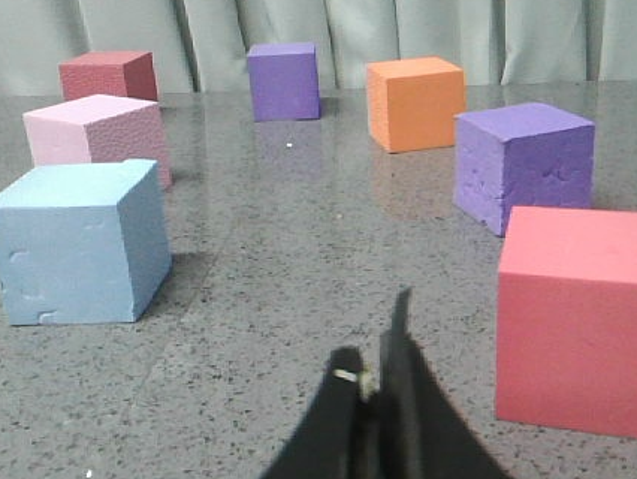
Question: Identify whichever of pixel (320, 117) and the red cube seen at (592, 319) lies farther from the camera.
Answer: Pixel (320, 117) is further.

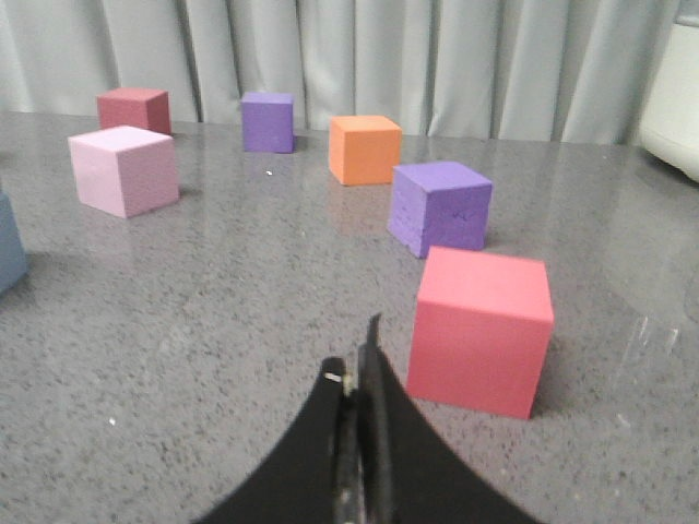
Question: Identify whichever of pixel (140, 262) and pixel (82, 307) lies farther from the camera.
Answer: Pixel (140, 262) is further.

